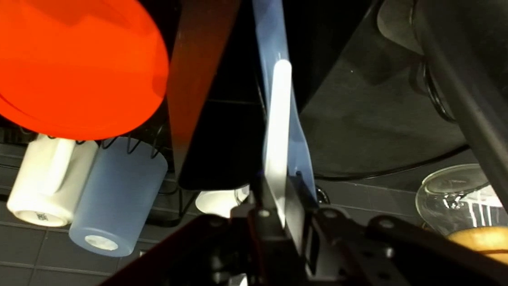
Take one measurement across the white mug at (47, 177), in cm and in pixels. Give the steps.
Physical size ≈ 6.9 cm
Edge pixels: (19, 167), (82, 189)
Apparent size = sqrt((82 - 19)^2 + (189 - 167)^2) = 67 px
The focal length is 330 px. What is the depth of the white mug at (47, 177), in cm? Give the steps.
Distance from the camera = focal length * physical size / apparent size = 330 * 6.9 / 67 = 34.0 cm
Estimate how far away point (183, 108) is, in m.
0.197
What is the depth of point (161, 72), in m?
0.282
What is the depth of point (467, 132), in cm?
23.0
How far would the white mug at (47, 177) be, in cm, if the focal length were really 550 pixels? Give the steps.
Distance from the camera = focal length * physical size / apparent size = 550 * 6.9 / 67 = 56.6 cm
